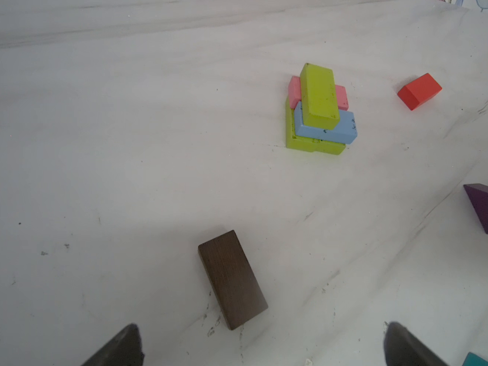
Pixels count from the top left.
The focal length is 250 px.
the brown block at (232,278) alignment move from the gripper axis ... left by 21 mm and down by 41 mm
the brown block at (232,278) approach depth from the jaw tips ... 74 mm
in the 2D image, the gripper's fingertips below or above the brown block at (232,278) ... below
